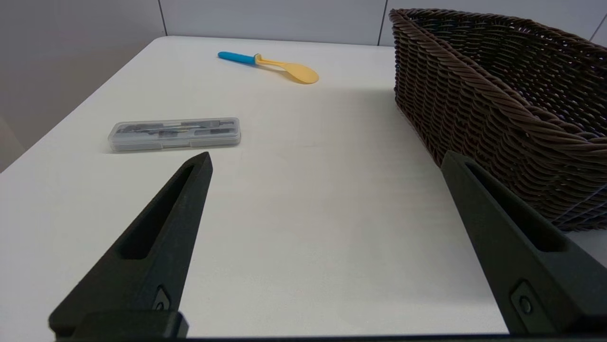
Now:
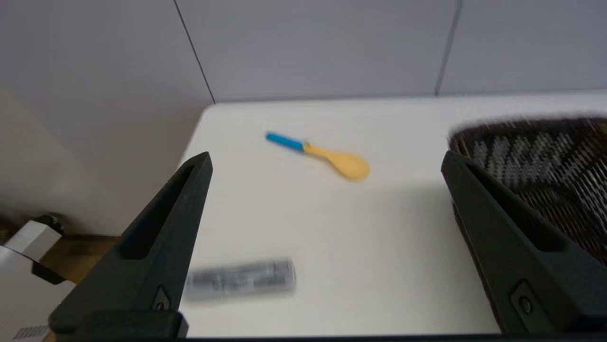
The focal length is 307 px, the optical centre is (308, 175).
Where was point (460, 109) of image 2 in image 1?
hidden
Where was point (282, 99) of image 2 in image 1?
[237, 39]
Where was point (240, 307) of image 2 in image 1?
[178, 156]
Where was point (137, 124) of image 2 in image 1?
[78, 57]
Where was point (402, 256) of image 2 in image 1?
[349, 127]
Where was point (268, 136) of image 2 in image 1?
[221, 55]
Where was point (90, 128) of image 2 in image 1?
[18, 59]
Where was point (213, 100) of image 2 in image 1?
[166, 33]
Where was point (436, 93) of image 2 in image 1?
[377, 44]
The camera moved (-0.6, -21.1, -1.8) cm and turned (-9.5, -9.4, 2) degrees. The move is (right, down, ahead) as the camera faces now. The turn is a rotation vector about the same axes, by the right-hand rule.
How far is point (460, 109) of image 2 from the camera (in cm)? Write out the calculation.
Match in image 1: hidden, so can't triangulate
Depth ~ 50.1 cm
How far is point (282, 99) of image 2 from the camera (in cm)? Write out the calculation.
Match in image 1: (237, 39)
Lens distortion: small
With the camera's turn undone = (237, 39) rotated by (9.5, 9.4, -2) degrees = (279, -21)
Disparity in y = -21 - 99 = -120 px
Pixels from centre = -21 - 175 = -196 px
Depth = (focal length * move down - pixels from centre * move ahead) / disparity = (307 * (-21.1) - (-196) * (-1.8)) / (-120) = (-6477.7 - 352.8) / (-120) = -6830.5 / (-120) = 56.9 cm
